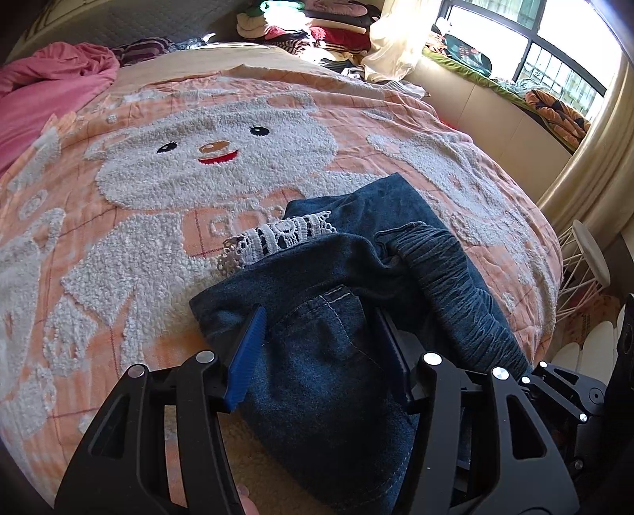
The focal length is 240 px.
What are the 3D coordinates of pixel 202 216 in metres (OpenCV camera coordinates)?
(-0.088, -0.028, 0.174)

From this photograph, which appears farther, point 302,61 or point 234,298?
point 302,61

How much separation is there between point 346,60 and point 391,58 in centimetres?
31.8

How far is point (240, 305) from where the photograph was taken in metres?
0.112

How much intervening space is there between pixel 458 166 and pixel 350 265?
0.318 m

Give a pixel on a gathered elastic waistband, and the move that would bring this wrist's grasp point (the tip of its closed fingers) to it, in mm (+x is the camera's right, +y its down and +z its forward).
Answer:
(455,285), offset (67, -19, -28)

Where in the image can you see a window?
(546, 52)

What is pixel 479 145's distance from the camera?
4.084 ft

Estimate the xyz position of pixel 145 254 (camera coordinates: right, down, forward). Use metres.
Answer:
(-0.122, 0.001, 0.144)

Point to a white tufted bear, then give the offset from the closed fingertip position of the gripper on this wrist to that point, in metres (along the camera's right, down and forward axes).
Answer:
[214, 155], offset (-0.105, -0.136, 0.092)

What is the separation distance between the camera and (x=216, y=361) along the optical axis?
0.071m

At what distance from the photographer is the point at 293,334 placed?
105mm

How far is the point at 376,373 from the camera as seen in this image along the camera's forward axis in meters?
0.095

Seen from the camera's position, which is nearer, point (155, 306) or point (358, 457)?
point (358, 457)

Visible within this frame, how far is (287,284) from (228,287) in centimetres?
3.0

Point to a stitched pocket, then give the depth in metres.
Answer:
(321, 337), 0.103 metres

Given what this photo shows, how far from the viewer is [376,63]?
1.280 meters

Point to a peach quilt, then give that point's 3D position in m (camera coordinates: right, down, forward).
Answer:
[118, 221], at (-0.166, -0.026, 0.155)

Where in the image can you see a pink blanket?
(47,91)

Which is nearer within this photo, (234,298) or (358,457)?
(358,457)

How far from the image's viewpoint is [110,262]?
0.133m

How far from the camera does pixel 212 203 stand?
0.601ft

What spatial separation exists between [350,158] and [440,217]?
11.9cm
